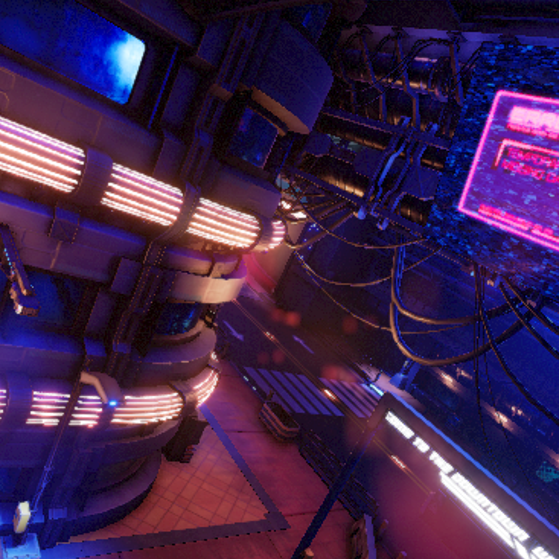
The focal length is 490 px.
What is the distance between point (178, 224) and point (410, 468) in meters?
21.2

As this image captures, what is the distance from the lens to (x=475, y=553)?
839 centimetres

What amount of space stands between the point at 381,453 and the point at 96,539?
16829mm

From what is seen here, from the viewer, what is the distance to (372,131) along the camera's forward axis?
51.2ft

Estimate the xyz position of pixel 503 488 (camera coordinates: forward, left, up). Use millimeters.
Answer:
(8428, -4194, -3908)

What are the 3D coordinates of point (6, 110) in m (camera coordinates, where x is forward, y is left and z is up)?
(8.37, 4.25, 2.57)

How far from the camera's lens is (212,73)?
31.8ft

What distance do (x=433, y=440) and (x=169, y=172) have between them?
24.8 ft

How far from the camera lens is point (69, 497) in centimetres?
1161

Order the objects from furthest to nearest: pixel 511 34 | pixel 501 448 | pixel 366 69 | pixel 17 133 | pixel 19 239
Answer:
pixel 501 448 > pixel 366 69 > pixel 511 34 > pixel 19 239 > pixel 17 133

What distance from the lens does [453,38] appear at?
12029 mm

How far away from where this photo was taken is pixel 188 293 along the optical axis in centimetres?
1134

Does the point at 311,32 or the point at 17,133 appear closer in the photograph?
the point at 17,133

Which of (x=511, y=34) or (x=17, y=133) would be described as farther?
(x=511, y=34)

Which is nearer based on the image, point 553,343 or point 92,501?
point 92,501

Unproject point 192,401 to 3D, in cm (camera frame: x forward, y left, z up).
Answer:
(1217, 217, -314)

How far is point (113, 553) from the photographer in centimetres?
1229

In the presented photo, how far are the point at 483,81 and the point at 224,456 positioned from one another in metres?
15.1

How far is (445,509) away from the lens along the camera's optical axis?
907cm

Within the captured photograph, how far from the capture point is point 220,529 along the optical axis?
48.1ft

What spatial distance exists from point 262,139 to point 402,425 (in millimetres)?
7418

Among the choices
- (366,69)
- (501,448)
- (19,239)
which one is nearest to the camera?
(19,239)

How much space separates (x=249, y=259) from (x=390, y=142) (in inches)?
1701
